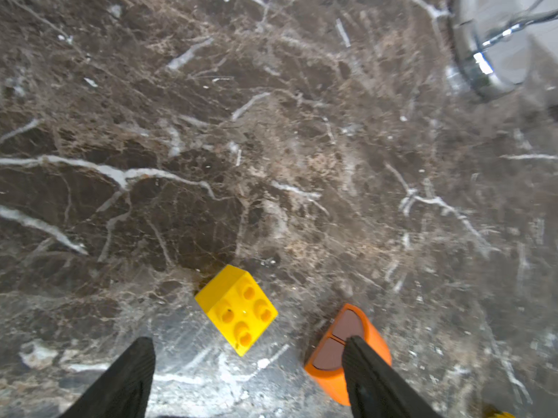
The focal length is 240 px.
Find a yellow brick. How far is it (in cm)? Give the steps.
Location: (234, 303)
Opposite edges: (215, 325), (260, 289)
Size in the image = sqrt((260 - 215)^2 + (325 - 289)^2) = 58 px
Physical size: about 3.1 cm
Distance from the camera = focal length * physical size / size in the image = 240 * 3.1 / 58 = 12.8 cm
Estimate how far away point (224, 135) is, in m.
0.18
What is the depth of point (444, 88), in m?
0.29
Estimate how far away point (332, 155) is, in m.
0.22
